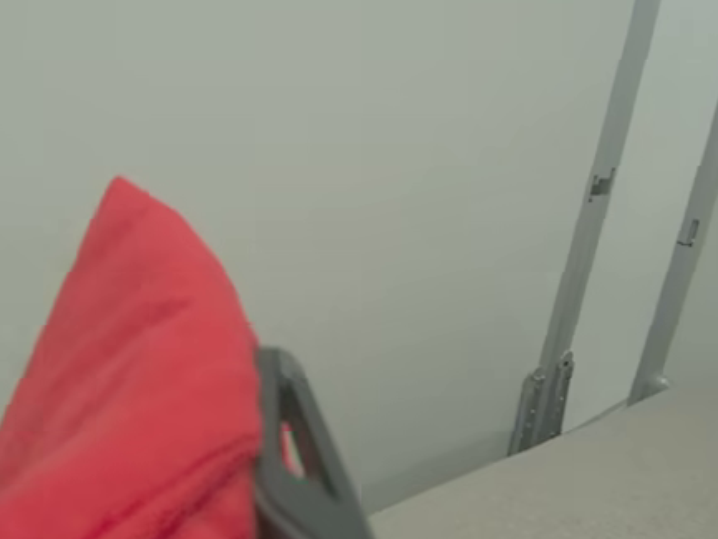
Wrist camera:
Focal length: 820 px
What is the depth value of the spot at x=647, y=151 (m)?
1.097
Given 0.39 meters, is the spot at x=587, y=528 nearer the camera than that?
No.
which is nearer, the spot at x=349, y=206 or the spot at x=546, y=471
spot at x=546, y=471
Can you measure the spot at x=546, y=471 to the spot at x=587, y=528 (m)?
0.077
